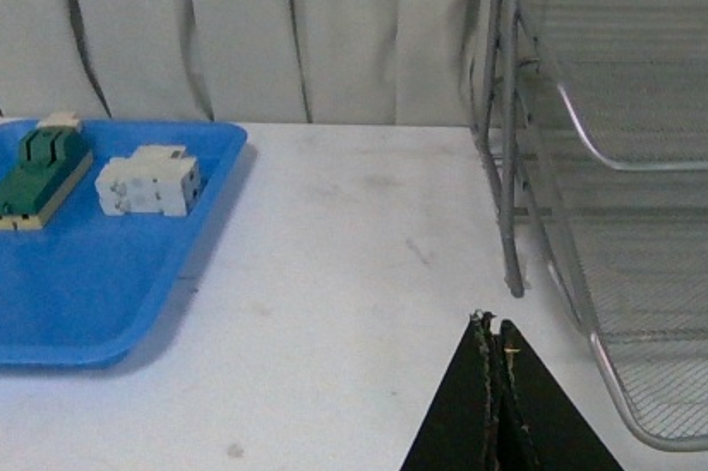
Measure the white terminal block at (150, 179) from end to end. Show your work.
Physical span ≈ 8.1 cm
Endpoints: (96, 178), (199, 181)
Span in the image = sqrt((199 - 96)^2 + (181 - 178)^2) = 103 px
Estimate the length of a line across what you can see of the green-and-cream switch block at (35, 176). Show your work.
Physical span ≈ 5.1 cm
Endpoints: (18, 163), (65, 199)
Span in the image = sqrt((65 - 18)^2 + (199 - 163)^2) = 59 px
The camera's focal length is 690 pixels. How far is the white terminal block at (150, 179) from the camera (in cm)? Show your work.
Distance from the camera = focal length * physical span / span in the image = 690 * 8.1 / 103 = 54.3 cm
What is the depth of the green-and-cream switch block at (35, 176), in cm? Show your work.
Distance from the camera = focal length * physical span / span in the image = 690 * 5.1 / 59 = 59.6 cm
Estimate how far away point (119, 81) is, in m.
0.69
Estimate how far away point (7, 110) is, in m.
0.71
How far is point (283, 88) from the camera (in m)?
0.70
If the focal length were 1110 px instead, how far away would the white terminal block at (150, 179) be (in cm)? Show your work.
Distance from the camera = focal length * physical span / span in the image = 1110 * 8.1 / 103 = 87.3 cm
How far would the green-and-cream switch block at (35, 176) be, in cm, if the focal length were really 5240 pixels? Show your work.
Distance from the camera = focal length * physical span / span in the image = 5240 * 5.1 / 59 = 452.9 cm
